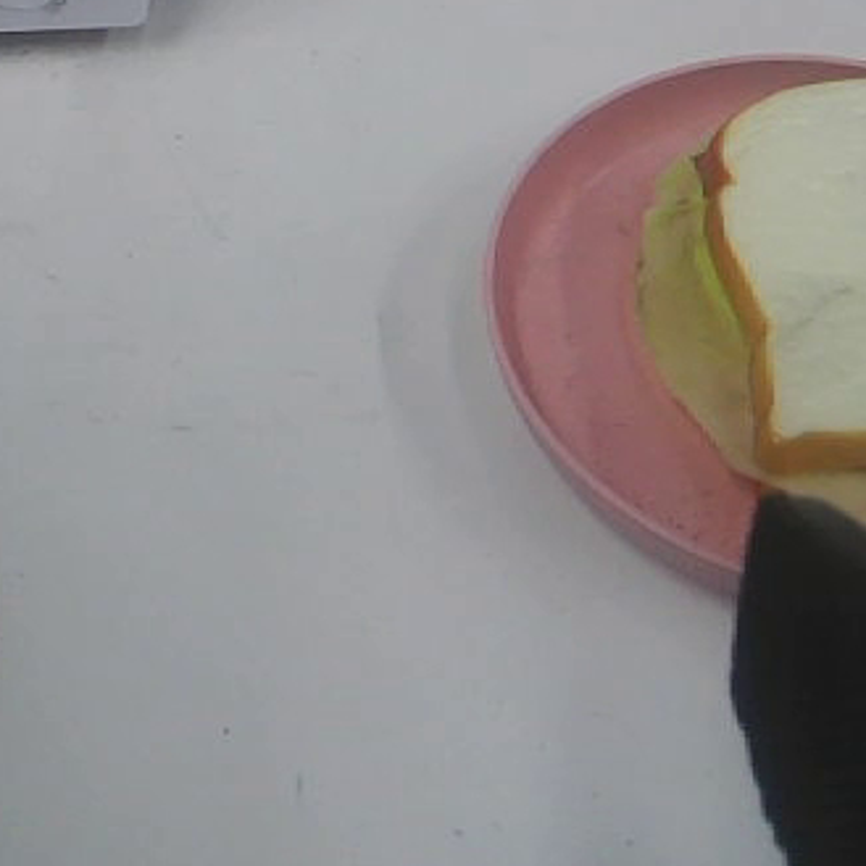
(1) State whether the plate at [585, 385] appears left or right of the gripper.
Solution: right
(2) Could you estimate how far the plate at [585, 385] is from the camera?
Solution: approx. 16.3 inches
